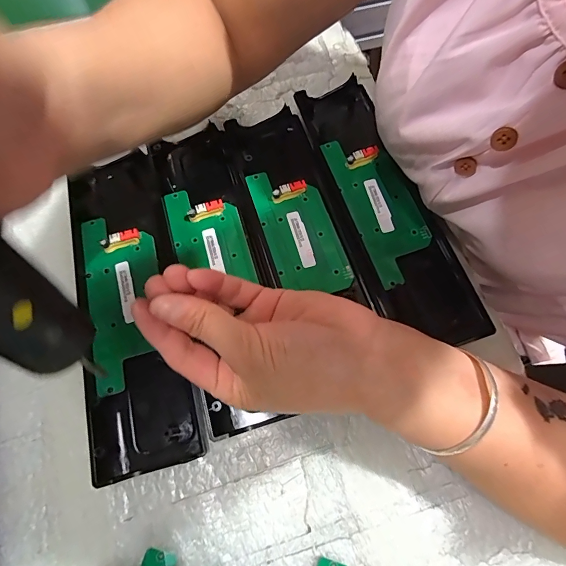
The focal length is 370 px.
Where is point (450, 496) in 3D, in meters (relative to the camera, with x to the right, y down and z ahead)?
(0.108, 0.138, 0.237)

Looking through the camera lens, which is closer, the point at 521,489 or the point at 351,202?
the point at 521,489

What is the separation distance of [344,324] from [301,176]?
0.608ft

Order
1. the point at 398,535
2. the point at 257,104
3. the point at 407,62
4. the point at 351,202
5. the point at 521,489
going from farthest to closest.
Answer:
the point at 257,104 > the point at 351,202 > the point at 398,535 > the point at 407,62 > the point at 521,489

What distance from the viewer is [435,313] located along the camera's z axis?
27.4 centimetres

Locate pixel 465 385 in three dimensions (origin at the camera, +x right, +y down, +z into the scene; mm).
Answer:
(91, 51, 182)

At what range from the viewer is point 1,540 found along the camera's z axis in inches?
9.16

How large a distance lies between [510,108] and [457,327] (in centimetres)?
14.8

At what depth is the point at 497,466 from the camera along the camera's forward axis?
180 mm

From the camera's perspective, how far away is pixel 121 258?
28.5 cm

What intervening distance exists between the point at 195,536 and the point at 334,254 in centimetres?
21.1

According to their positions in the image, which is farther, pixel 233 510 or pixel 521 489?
pixel 233 510

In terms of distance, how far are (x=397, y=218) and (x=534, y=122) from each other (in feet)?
0.42

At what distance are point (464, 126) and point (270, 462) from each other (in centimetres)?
23.2

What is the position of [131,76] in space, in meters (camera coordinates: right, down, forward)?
(-0.069, -0.095, 0.168)

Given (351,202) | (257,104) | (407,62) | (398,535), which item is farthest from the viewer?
(257,104)

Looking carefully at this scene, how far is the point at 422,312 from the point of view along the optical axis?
0.27 meters

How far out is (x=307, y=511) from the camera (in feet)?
0.77

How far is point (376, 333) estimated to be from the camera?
18.2cm

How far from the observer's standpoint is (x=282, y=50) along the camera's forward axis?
0.911 ft

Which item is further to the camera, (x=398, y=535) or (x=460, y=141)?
(x=398, y=535)

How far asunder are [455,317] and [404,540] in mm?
150

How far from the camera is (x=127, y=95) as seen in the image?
0.555 ft
